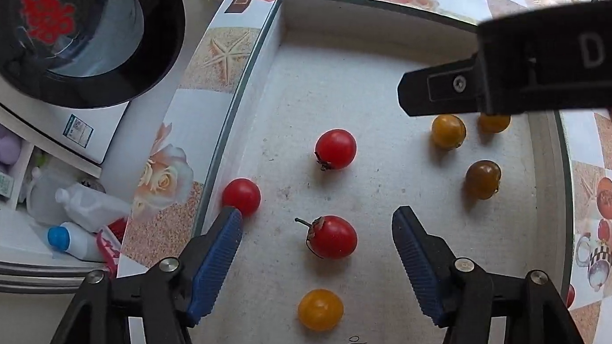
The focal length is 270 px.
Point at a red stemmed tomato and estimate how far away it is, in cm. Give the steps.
Pixel: (331, 236)
Endpoints: (306, 239), (357, 235)
Apparent span = √((357 - 306)² + (239 - 235)²) = 51 px
Actual span ≈ 2.5 cm
Distance from the camera = focal length × actual span / apparent span = 270 × 2.5 / 51 = 13.2 cm
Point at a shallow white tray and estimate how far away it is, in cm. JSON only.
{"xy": [403, 21], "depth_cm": 17.6}
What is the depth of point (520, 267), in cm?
12.7
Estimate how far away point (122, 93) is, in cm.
53.8
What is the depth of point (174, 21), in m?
0.418
